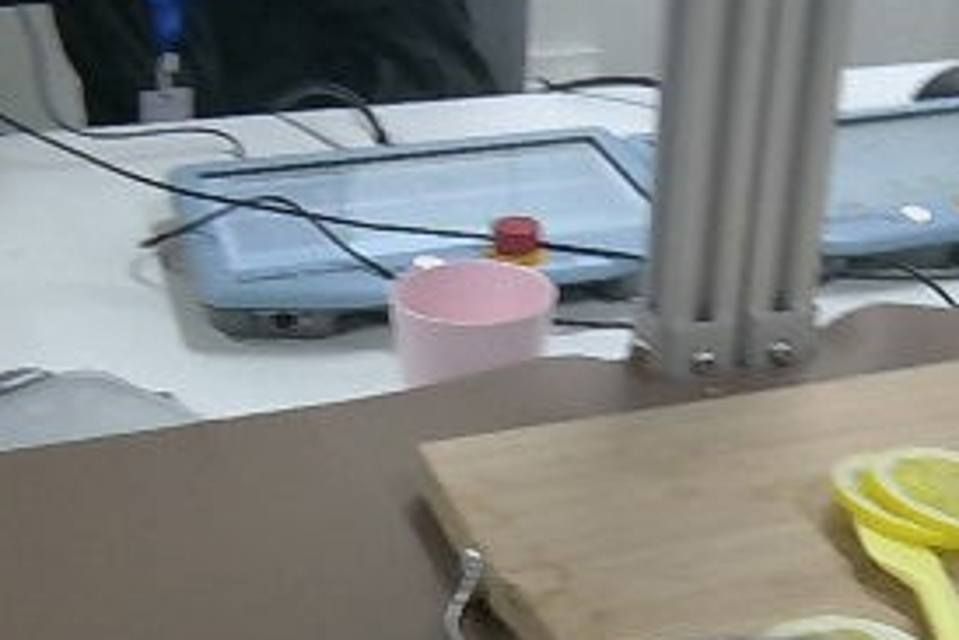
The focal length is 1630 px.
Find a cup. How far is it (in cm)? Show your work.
Pixel: (474, 313)
Edge pixels: (392, 331), (553, 296)
Size in pixels = sqrt((553 - 392)^2 + (331 - 296)^2) = 165 px
Physical size ≈ 7.7 cm
Distance = focal length * physical size / size in pixels = 1630 * 7.7 / 165 = 76.1 cm
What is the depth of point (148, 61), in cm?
128.3
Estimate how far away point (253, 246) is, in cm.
93.5
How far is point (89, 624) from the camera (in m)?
0.48
